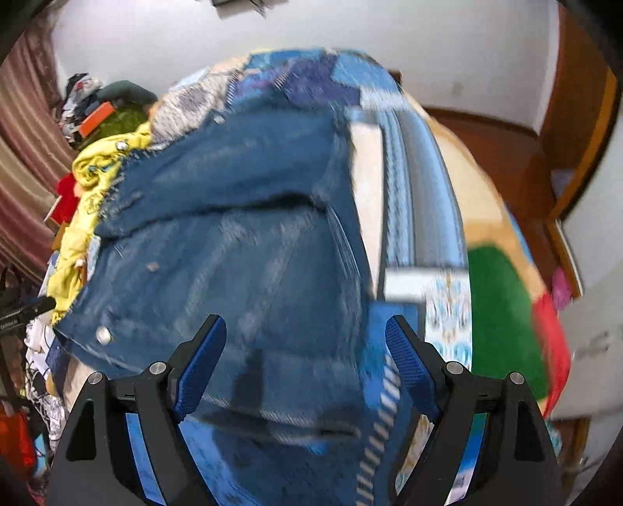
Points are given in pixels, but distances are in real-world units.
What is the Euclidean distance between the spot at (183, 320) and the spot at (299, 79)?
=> Around 584 millimetres.
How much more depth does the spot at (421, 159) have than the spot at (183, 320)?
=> Around 102 millimetres.
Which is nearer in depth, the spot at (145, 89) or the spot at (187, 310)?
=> The spot at (187, 310).
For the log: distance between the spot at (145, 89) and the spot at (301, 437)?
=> Around 1987 millimetres.
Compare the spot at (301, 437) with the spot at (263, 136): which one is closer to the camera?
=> The spot at (301, 437).
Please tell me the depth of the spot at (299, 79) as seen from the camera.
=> Around 477 millimetres.
